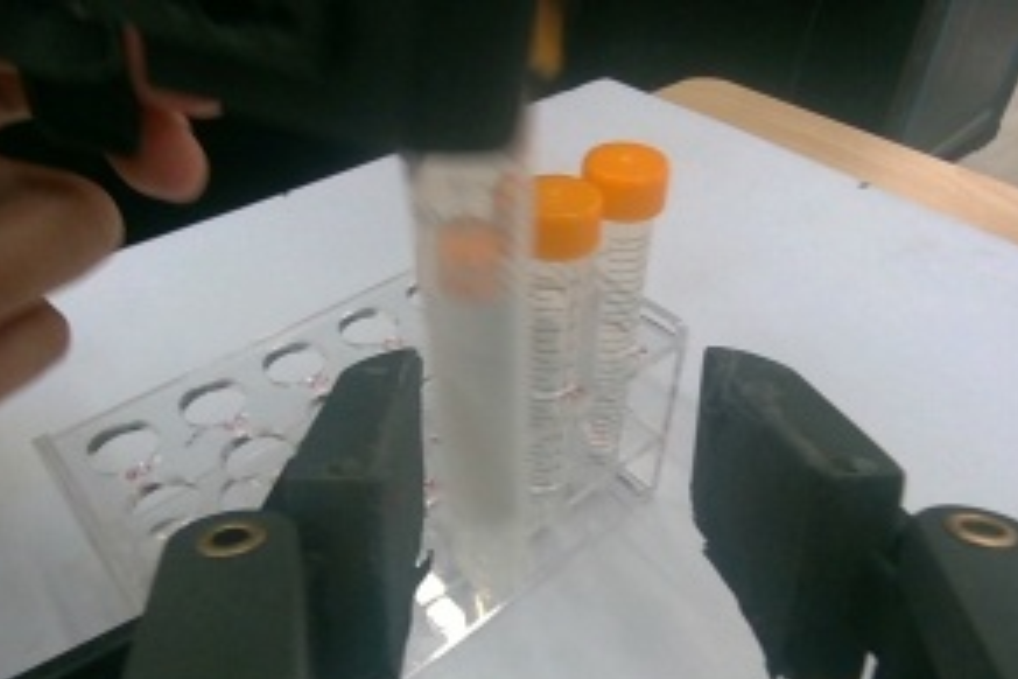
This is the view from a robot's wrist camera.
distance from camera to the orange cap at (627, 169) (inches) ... 7
